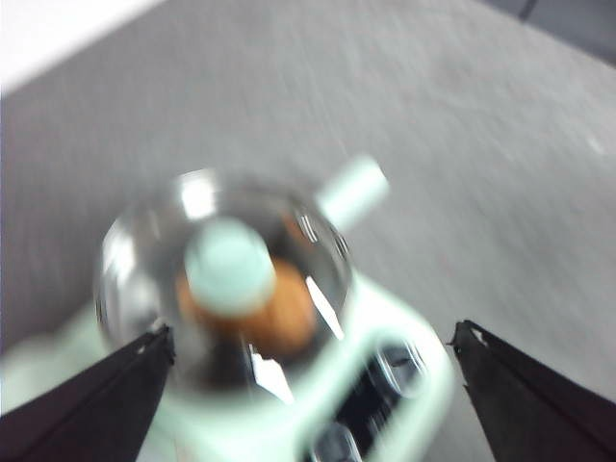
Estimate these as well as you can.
Between the point seen at (228, 267) and the orange-brown potato seen at (284, 316), what's the distance, in centimetres? Roughly is fine. Say it as you would aloud.

Six centimetres

What's the z-distance of the orange-brown potato seen at (284, 316) from the camera, in centimetres? Roughly is fine. Say it as you would aloud.

Twenty-seven centimetres

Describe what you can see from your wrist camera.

The view is blurry and shows a round, dark metallic pot or pan on a pale mint-green base with a dark control panel. Inside the pot's outline are a pale green rounded shape and an orange-brown object. A plain grey surface surrounds it, and dark gripper tips show at the left and right lower edges.

depth check: pixel (481, 99) beyond the point seen at (228, 267)? (Y/N)

Y

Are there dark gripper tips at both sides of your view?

Yes, on the left and right.

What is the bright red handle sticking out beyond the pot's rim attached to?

The handle is pale green, not red; it seems to belong to the pot.

Nearer to camera: pixel (173, 174), or pixel (472, 97)?

Pixel (173, 174)

